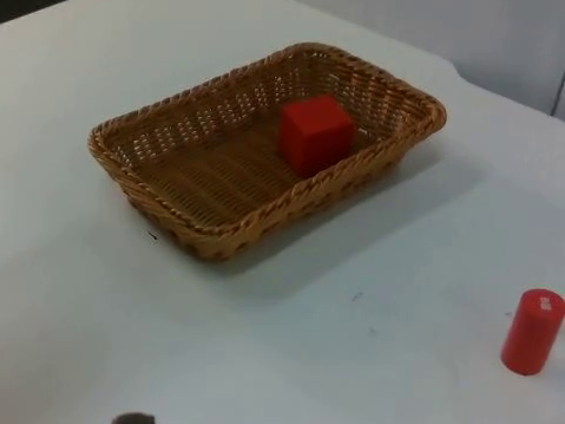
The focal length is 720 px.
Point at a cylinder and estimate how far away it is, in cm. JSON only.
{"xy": [532, 331], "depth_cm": 48.7}
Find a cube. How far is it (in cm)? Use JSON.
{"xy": [315, 136], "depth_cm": 63.3}
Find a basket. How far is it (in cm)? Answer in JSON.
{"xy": [211, 243], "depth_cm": 56.0}
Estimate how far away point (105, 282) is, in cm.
59.9
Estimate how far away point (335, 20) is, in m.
0.939
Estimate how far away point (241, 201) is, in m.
0.648
